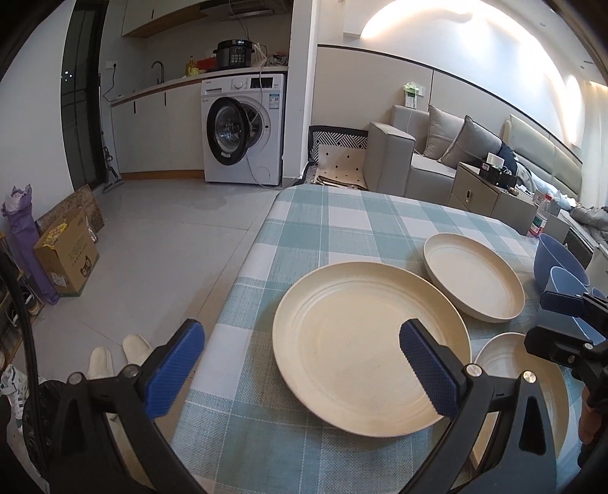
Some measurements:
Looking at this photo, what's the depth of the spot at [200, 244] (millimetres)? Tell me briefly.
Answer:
The spot at [200, 244] is at a depth of 1093 millimetres.
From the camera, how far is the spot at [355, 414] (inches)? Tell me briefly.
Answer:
The camera is separated from the spot at [355, 414] by 6.0 inches.
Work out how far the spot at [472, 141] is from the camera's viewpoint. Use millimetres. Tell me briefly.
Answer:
Seen from the camera, the spot at [472, 141] lies at a depth of 1180 millimetres.
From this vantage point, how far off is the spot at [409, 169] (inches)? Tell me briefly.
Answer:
The distance between the lens and the spot at [409, 169] is 49.3 inches.
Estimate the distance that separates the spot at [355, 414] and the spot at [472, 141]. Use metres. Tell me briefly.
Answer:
A string stretched from the spot at [355, 414] to the spot at [472, 141] would measure 1.793 metres.
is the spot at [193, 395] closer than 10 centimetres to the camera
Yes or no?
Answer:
no
